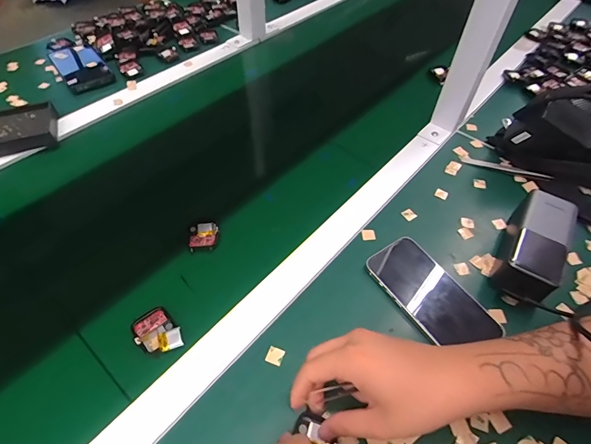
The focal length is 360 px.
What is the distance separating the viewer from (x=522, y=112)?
0.499 m

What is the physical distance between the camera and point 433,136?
1.884 ft

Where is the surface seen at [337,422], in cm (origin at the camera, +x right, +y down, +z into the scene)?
(3.4, 16.5, 29.9)

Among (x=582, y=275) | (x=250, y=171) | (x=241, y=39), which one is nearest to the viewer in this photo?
(x=582, y=275)

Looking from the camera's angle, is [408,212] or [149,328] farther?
[408,212]

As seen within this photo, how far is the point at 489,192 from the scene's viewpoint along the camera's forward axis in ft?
1.660

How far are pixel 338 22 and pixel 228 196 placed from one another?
23.04 inches

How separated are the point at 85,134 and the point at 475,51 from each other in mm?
600

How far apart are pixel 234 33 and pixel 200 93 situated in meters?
0.164

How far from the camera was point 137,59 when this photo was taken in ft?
2.281

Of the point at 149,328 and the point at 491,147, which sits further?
the point at 491,147

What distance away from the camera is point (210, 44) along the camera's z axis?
2.458 feet

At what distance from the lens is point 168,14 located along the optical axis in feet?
2.513

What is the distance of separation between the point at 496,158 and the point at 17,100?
790 millimetres

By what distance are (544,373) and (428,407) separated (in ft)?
0.316

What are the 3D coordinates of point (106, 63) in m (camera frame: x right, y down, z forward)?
(-0.354, -0.297, 0.681)

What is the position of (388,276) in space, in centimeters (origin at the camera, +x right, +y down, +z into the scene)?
(10.4, 6.1, 40.6)

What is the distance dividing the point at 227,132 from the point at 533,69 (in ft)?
2.224

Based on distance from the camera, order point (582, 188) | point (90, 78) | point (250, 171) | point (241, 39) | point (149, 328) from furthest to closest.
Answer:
point (250, 171) > point (241, 39) > point (90, 78) > point (582, 188) > point (149, 328)

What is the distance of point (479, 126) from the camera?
0.603 meters

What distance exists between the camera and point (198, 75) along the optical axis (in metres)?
0.722

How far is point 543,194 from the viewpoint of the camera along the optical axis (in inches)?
17.17
